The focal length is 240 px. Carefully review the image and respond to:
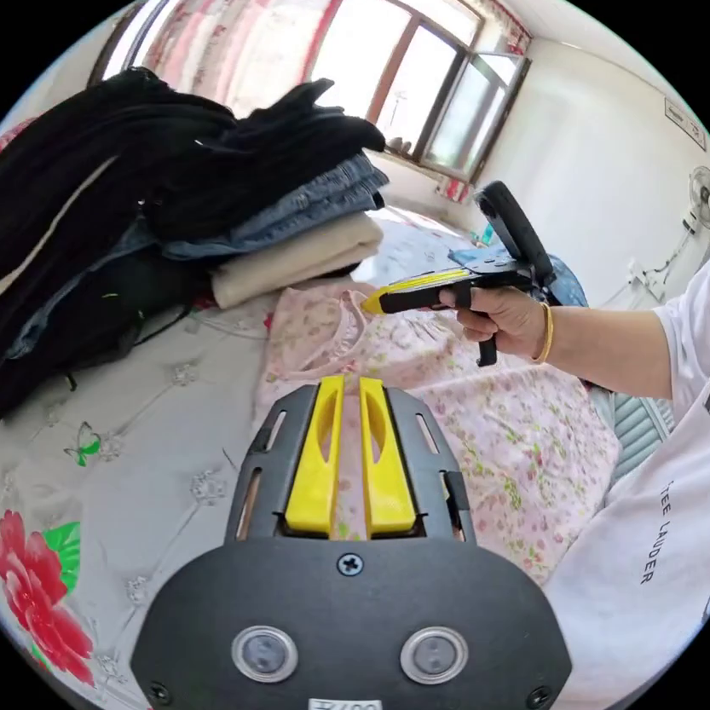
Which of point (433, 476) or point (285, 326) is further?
point (285, 326)

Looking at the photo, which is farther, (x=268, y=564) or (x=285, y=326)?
(x=285, y=326)

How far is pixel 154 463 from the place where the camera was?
0.152m

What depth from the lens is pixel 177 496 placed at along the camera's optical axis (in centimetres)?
14.1

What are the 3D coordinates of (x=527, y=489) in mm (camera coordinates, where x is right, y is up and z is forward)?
(224, -168, 228)

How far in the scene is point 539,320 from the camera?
0.657ft

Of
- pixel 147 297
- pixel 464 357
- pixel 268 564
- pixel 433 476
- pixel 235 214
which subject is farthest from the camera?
pixel 464 357

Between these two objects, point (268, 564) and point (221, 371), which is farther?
point (221, 371)

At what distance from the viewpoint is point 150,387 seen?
0.200m

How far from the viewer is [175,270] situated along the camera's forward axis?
9.47 inches

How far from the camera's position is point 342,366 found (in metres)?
0.300

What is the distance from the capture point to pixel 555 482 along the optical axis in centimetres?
24.4

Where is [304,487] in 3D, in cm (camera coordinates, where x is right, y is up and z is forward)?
(-1.6, -4.0, 6.5)

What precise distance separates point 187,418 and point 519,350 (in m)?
0.351

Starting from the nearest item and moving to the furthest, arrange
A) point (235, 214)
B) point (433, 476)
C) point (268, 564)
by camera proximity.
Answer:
point (268, 564) → point (433, 476) → point (235, 214)

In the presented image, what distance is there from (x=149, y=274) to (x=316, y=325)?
0.764ft

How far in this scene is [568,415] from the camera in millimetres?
369

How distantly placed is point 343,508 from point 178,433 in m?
0.168

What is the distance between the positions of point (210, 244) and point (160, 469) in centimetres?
26.3

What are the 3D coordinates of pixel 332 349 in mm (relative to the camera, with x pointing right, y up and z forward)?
(-29, 8, 318)

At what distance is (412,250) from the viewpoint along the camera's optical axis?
0.796 m

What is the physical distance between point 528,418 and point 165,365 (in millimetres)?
523
